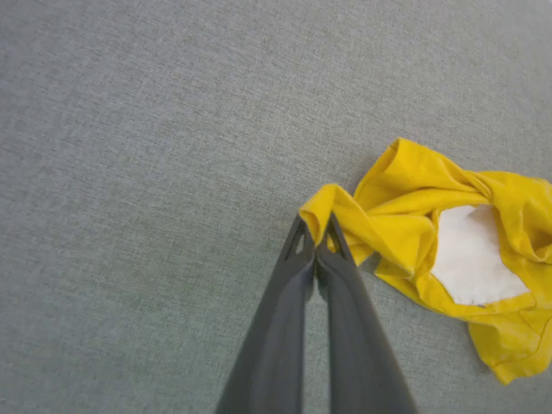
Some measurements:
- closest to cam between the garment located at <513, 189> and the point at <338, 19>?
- The garment located at <513, 189>.
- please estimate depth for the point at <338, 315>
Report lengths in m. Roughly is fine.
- Roughly 0.07 metres.
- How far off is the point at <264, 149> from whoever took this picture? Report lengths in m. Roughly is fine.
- Roughly 0.15 metres.
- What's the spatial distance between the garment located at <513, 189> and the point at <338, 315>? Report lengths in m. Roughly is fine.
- Roughly 0.14 metres.
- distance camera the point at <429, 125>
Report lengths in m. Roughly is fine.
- Roughly 0.17 metres.
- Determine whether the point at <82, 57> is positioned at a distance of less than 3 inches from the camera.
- No.
